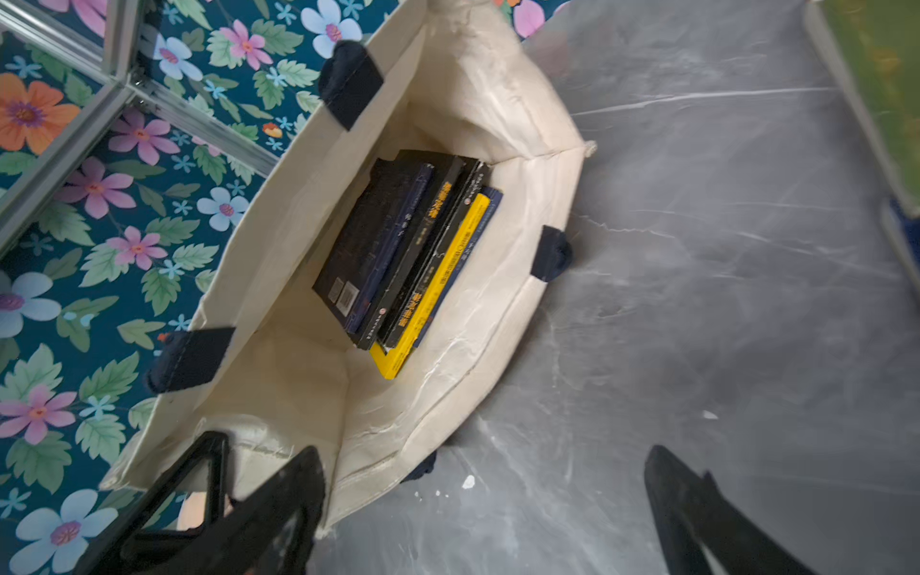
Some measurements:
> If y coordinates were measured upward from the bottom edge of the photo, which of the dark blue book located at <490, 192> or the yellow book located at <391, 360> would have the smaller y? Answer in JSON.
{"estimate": "the yellow book"}
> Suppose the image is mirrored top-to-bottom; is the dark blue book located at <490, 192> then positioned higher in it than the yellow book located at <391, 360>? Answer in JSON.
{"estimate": "no"}
